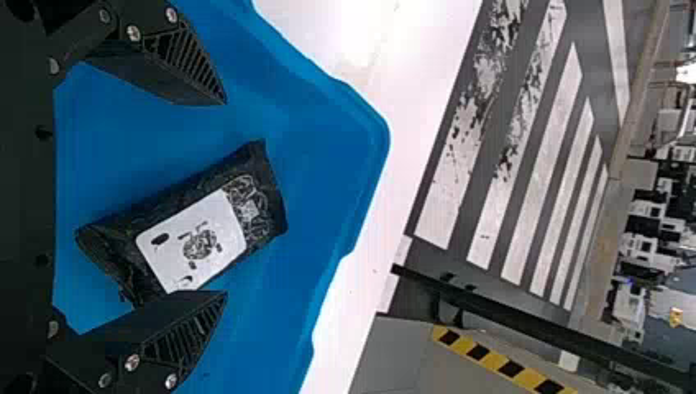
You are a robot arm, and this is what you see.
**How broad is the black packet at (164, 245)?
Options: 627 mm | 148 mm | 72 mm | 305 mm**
72 mm

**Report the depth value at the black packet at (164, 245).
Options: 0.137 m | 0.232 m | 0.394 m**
0.232 m

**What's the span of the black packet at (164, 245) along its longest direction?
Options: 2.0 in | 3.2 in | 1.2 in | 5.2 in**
5.2 in

